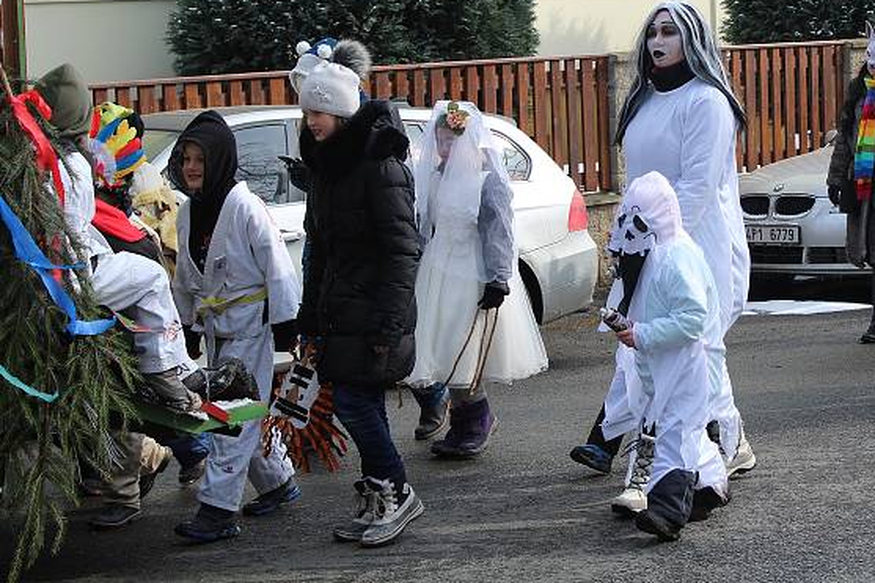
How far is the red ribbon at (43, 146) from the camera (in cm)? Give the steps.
Edge pixels: (16, 95), (66, 199)
Actual size ≈ 36.0 cm
Size in pixels = sqrt((66 - 16)^2 + (199 - 95)^2) = 115 px
Focal length ≈ 1890 px
Depth = focal length * actual size / size in pixels = 1890 * 36.0 / 115 = 591.7 cm
